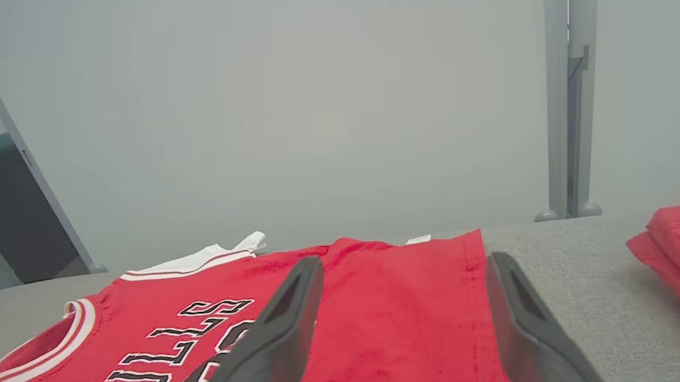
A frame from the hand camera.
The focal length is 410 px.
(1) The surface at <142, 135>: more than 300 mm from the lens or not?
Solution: yes
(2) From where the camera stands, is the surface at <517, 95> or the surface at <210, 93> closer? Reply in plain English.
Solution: The surface at <517, 95> is nearer the lens.
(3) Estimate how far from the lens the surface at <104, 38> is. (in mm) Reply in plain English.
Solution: It's 733 mm away.
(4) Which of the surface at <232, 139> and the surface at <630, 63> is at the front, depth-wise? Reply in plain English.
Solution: That would be the surface at <630, 63>.
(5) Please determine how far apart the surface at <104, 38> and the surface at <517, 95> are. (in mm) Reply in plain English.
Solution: My estimate is 665 mm.
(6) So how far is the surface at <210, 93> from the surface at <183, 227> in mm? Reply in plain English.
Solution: Somewhere around 279 mm.
